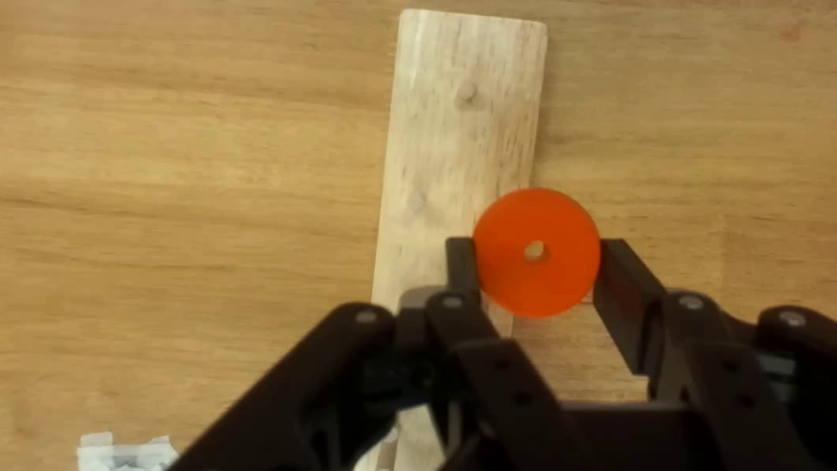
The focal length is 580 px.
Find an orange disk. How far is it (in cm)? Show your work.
Position in the image: (534, 231)
Edge pixels: (528, 189), (548, 316)
Size in the image = √((548 - 528)² + (316 - 189)²) = 129 px
Physical size ≈ 3.6 cm
Distance from the camera = focal length · physical size / size in the image = 580 · 3.6 / 129 = 16.2 cm
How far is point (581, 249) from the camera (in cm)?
16.2
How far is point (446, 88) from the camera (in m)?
0.207
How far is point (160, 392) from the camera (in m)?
0.228
